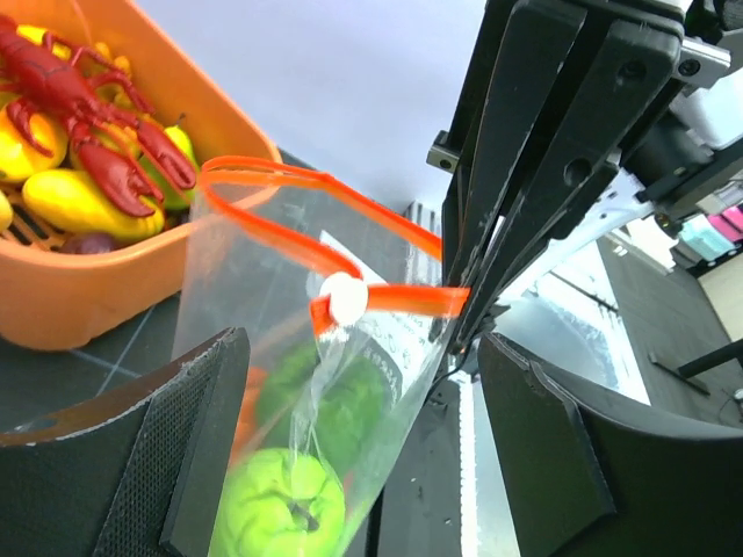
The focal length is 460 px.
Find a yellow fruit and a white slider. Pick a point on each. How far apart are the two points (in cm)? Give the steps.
Yellow fruit: pixel (63, 196), depth ≈ 41.4 cm
White slider: pixel (346, 290), depth ≈ 16.8 cm
Offset across the image ≈ 28.6 cm
Depth offset = 41.4 - 16.8 = 24.6 cm
Straight-line distance = √(offset across the image² + depth offset²) = √(28.6² + 24.6²) = 37.7 cm
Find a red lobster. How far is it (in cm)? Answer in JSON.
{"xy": [52, 86], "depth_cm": 41.7}
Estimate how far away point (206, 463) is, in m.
0.11
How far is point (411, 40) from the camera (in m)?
0.67
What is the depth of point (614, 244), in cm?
132.7
